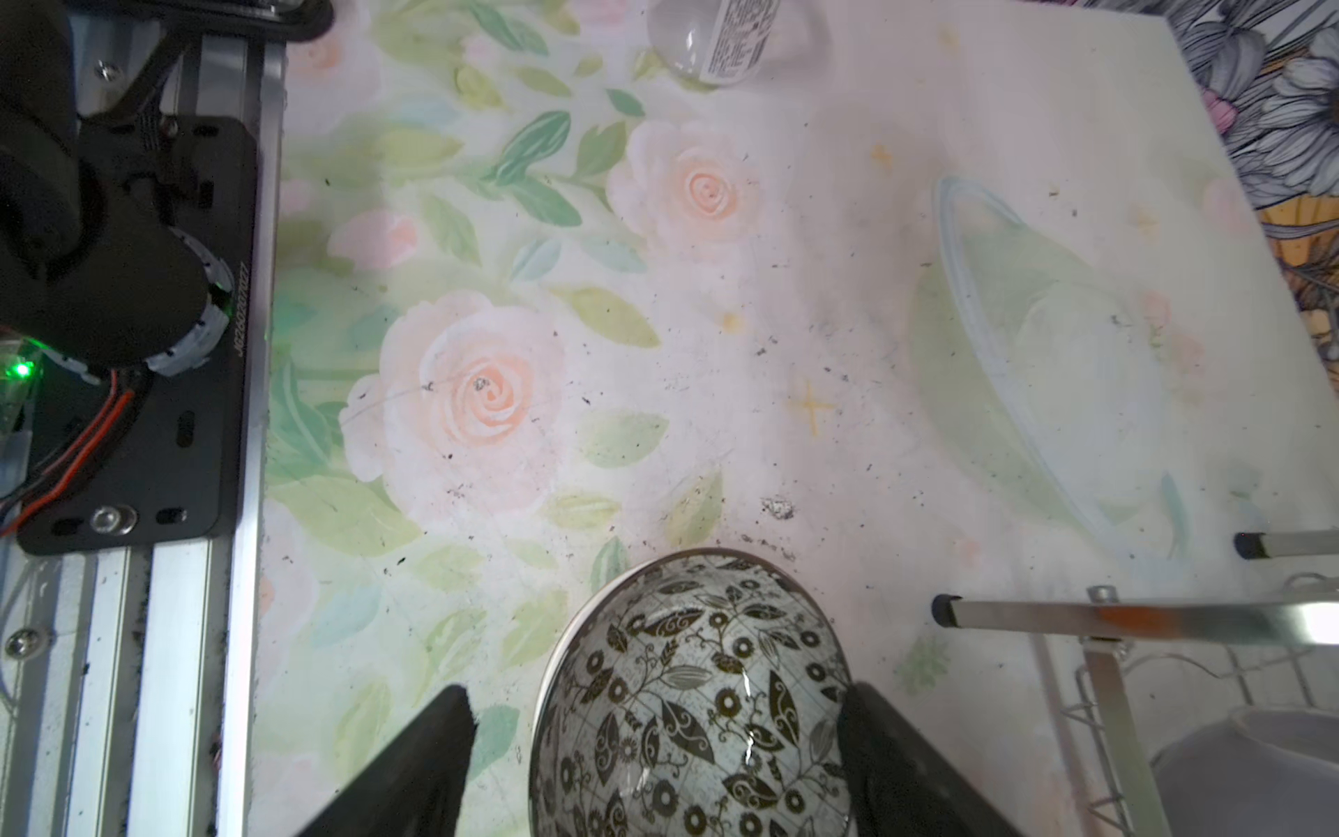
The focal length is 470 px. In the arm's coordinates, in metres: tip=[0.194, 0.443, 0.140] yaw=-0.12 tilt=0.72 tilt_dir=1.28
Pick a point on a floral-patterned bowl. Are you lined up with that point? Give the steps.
Floral-patterned bowl: at (689, 710)
Going straight down, the gripper lands at: (614, 642)
Offset right in the picture ≈ 0.034 m
Offset up in the picture ≈ -0.028 m
Picture right, in the arm's axes = (cos(yaw), sin(yaw)) = (cos(-0.12), sin(-0.12)) = (0.993, -0.120)
Picture up, in the arm's axes = (-sin(yaw), cos(yaw)) = (0.120, 0.993)
Move = offset right × picture right + offset up × picture up = 0.034 × (0.993, -0.120) + (-0.028) × (0.120, 0.993) = (0.030, -0.032) m
New position = tip + move = (0.194, 0.443) + (0.030, -0.032) = (0.224, 0.411) m
Distance to move = √(0.030² + (-0.032)²) = 0.044 m
Lined up (within 0.02 m)? 0.044 ≥ 0.02, so no
